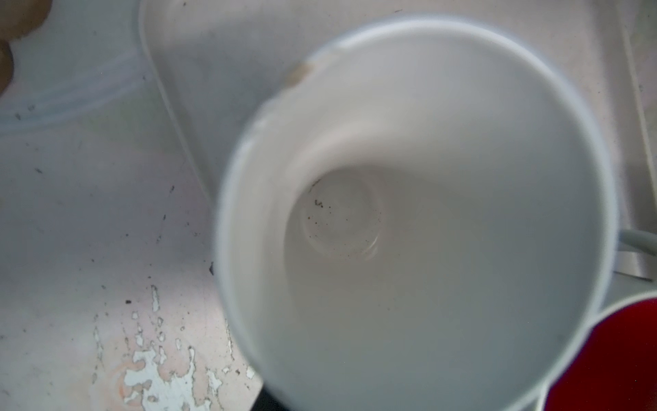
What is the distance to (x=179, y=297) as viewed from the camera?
0.147 m

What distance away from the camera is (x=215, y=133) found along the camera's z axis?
0.136 meters

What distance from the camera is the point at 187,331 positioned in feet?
0.491

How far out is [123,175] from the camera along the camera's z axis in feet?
0.448

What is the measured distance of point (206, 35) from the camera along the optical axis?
0.429 feet

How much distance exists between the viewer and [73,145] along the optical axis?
0.132 metres

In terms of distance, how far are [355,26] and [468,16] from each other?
71mm

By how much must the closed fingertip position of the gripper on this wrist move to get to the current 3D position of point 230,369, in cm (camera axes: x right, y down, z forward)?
(-5.9, 4.0, 6.0)

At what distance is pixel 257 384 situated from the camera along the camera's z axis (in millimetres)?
157

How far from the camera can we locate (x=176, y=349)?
0.150 metres

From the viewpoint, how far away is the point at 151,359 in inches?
5.90

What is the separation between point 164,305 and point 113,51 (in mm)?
140

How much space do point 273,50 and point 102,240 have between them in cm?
14.7

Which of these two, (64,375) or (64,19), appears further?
(64,375)

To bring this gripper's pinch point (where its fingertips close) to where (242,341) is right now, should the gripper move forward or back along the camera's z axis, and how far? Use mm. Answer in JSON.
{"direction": "back", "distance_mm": 41}

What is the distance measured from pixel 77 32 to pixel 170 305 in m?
0.152

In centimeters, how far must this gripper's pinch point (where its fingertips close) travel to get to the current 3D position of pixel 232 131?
12.2

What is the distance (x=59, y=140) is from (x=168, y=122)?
0.201ft

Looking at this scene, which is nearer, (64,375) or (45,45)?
(45,45)

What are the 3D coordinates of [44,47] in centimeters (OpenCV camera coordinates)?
(-14.9, -9.0, 12.6)

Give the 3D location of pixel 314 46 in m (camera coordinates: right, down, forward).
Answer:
(-0.003, -0.097, 0.136)

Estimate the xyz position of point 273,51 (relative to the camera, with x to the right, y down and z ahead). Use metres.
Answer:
(-0.027, -0.093, 0.134)

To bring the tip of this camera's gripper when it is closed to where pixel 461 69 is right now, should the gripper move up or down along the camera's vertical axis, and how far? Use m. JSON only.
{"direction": "up", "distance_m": 0.080}

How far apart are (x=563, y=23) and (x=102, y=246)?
0.319 meters
